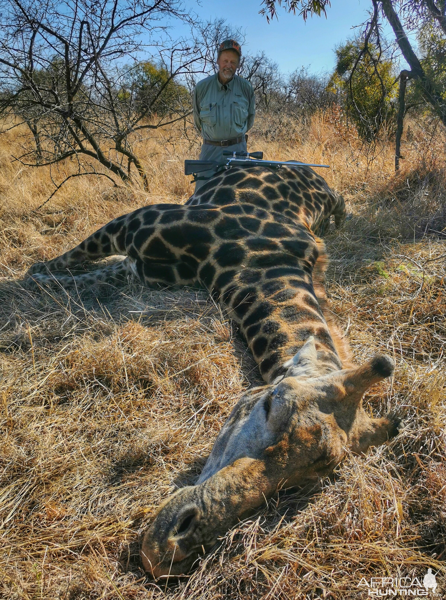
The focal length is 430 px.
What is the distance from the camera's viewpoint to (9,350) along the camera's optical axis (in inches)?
132

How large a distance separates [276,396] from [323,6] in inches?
277

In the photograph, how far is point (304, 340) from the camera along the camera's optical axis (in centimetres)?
283

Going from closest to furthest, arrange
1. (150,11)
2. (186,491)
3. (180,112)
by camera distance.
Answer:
1. (186,491)
2. (150,11)
3. (180,112)

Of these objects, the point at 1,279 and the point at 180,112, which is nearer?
the point at 1,279

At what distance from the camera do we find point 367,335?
352 cm

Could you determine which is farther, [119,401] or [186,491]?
[119,401]

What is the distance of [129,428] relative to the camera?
2598mm

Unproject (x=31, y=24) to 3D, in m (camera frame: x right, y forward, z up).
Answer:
(-2.88, 6.50, 4.14)

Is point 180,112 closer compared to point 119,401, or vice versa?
point 119,401

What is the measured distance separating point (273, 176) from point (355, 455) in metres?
3.27

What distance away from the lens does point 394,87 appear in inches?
526

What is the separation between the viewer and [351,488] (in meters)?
2.07

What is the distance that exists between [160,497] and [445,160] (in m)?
6.29

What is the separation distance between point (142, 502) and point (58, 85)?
692 centimetres

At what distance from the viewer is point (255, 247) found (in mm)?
3670

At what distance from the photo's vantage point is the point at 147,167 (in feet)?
27.0

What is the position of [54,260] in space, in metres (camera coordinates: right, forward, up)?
(-1.81, 4.66, 0.43)

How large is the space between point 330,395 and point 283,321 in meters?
1.03

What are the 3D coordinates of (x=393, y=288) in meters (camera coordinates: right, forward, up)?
(1.59, 4.04, 0.11)

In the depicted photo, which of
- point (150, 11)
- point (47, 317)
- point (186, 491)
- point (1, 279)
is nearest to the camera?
point (186, 491)

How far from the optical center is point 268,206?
425 cm

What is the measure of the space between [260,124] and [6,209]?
27.5 ft
